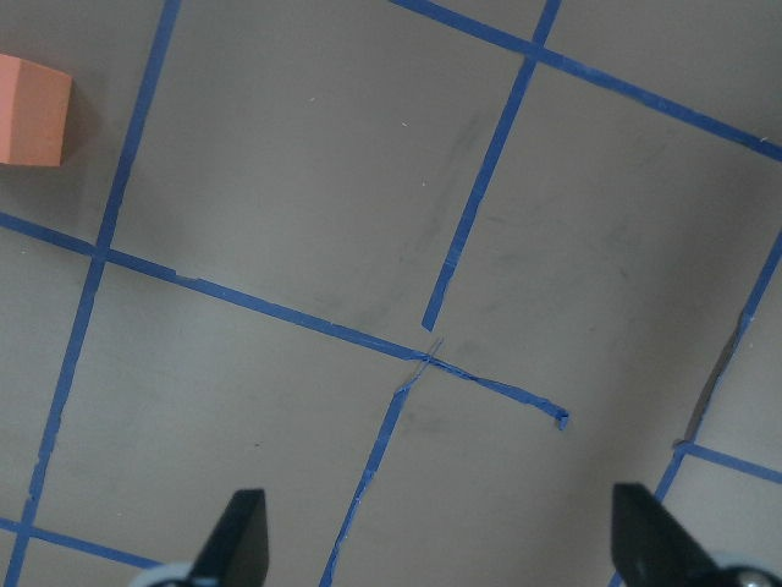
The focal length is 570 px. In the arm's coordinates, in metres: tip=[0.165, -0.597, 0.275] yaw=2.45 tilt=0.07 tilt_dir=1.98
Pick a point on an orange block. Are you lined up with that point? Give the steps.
Orange block: at (33, 91)
Spot straight below the gripper: (388, 322)
Gap right in the picture ~ -0.218 m
Gap up in the picture ~ 0.162 m
Picture right, in the arm's axes = (cos(yaw), sin(yaw)) = (cos(2.45), sin(2.45)) = (-0.770, 0.638)
Picture up, in the arm's axes = (-sin(yaw), cos(yaw)) = (-0.638, -0.770)
Move = gap right * picture right + gap up * picture up = -0.218 * (-0.770, 0.638) + 0.162 * (-0.638, -0.770) = (0.065, -0.264) m
New position = tip + move = (0.165, -0.597) + (0.065, -0.264) = (0.230, -0.861) m
Distance to move = sqrt(0.065**2 + (-0.264)**2) = 0.272 m
Lined up (within 0.02 m)? 0.272 >= 0.02, so no
